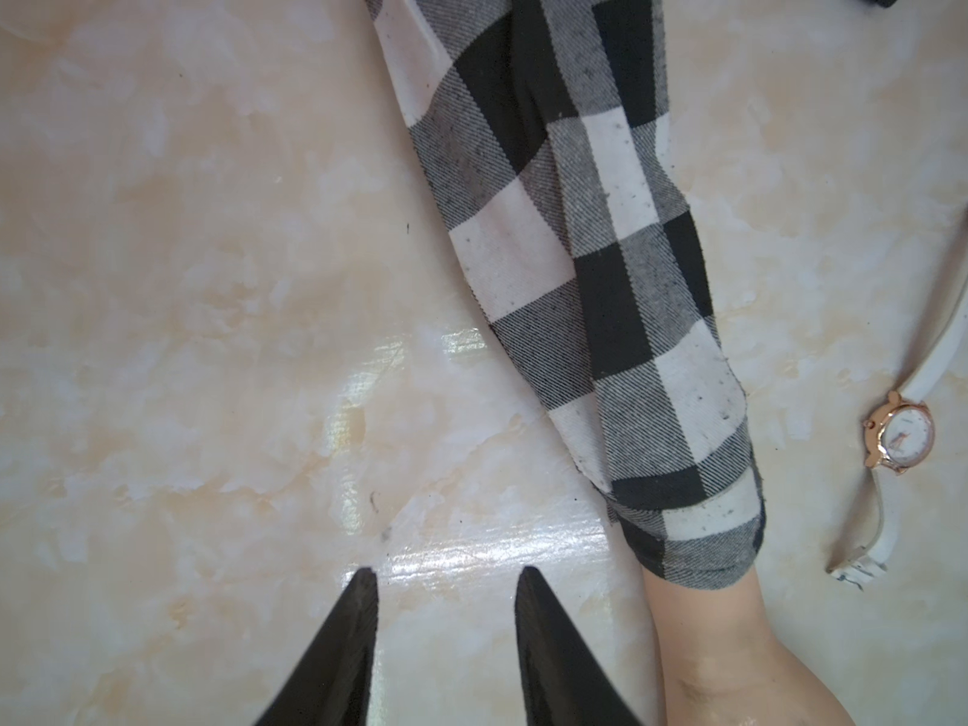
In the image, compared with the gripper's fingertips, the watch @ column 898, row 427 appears higher.
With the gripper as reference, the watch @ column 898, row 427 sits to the right.
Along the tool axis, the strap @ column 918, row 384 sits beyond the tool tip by 0.109 m.
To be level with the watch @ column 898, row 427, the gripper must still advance 0.101 m.
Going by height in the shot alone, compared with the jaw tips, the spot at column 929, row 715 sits lower.
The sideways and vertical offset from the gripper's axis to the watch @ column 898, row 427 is 0.221 m to the right and 0.031 m down.
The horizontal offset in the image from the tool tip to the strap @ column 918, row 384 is 0.229 m to the right.
